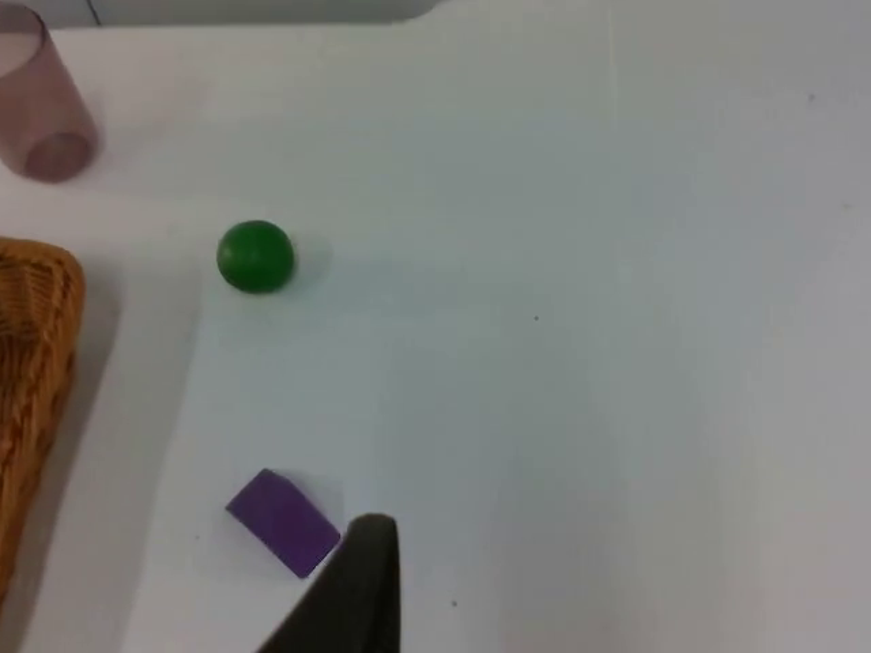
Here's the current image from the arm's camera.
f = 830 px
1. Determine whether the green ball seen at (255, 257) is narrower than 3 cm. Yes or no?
no
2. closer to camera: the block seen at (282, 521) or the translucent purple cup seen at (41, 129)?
The block is closer.
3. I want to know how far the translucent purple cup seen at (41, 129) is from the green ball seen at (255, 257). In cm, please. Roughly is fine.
19 cm or so.
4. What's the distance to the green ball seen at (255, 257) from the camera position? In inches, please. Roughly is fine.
19 in.
